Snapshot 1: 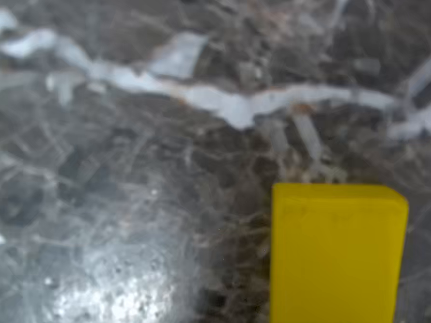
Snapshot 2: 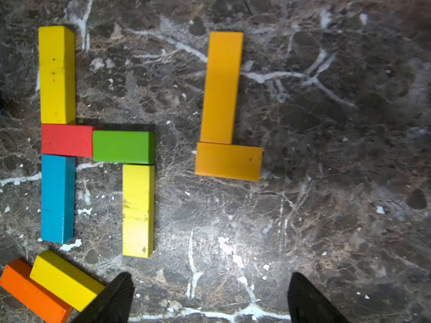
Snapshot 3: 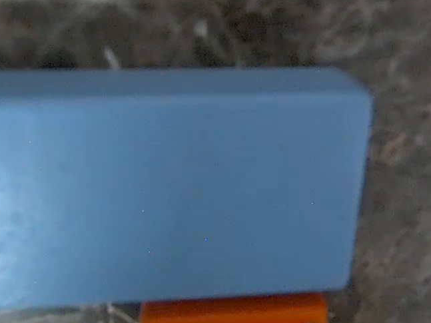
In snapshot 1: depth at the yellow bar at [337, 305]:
6.7 cm
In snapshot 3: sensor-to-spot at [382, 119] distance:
7.2 cm
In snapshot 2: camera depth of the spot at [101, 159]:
19.2 cm
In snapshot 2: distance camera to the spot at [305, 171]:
18.5 cm
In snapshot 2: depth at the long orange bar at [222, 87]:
17.5 cm
